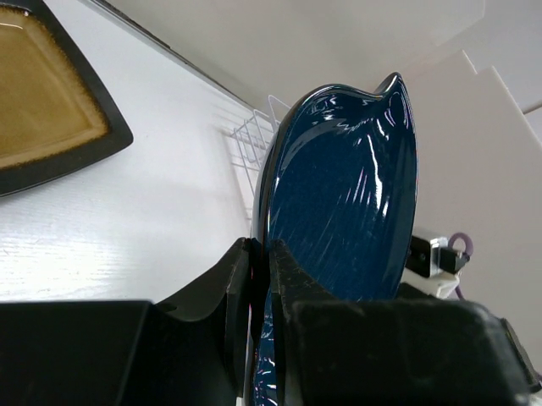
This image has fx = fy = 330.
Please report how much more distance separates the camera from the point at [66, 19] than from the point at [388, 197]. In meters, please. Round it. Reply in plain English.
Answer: That's about 0.20 m.
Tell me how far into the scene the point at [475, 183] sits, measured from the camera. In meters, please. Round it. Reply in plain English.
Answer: Its depth is about 0.77 m.
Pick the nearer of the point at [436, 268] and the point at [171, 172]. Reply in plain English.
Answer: That's the point at [436, 268].
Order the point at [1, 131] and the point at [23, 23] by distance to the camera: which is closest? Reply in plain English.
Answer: Pretty sure it's the point at [1, 131].
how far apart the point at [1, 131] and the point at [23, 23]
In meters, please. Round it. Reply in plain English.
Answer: Looks like 0.14 m.
